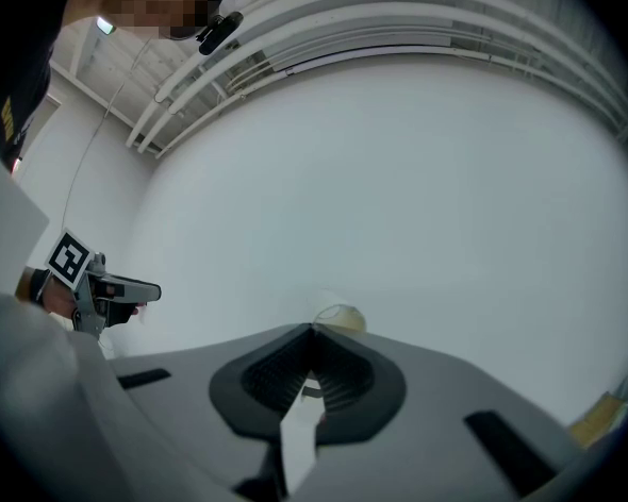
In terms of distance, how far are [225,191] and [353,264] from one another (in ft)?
1.957

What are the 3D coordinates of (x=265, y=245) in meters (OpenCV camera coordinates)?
(-0.143, -0.017, 0.462)

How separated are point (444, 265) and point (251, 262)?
19.94 inches

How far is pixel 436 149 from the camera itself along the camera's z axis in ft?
1.179

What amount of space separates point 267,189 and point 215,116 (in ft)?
3.813

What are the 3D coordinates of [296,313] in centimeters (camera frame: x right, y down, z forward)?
(-4.3, 15.5, 38.3)

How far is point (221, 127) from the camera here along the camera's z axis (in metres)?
0.845

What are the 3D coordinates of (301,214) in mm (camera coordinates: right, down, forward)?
(-35, -105, 448)

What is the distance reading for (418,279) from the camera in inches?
12.39

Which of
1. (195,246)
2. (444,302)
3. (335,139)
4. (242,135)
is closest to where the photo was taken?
(444,302)

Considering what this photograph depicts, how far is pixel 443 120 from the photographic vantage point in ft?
1.204

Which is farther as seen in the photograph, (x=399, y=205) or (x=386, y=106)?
(x=386, y=106)

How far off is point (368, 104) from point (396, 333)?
78.6cm

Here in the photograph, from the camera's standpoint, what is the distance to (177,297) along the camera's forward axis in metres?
0.561

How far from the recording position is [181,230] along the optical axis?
0.664 metres

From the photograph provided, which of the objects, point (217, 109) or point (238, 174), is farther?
point (217, 109)

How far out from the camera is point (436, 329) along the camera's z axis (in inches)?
10.92

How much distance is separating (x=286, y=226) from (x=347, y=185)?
8.20 inches

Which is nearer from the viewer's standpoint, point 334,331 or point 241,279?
point 334,331

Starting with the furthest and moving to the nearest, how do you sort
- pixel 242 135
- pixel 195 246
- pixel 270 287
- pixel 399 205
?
pixel 242 135
pixel 195 246
pixel 270 287
pixel 399 205

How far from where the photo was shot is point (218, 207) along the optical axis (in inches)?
23.20

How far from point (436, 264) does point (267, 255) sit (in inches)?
17.04

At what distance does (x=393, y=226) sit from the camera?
1.179 ft
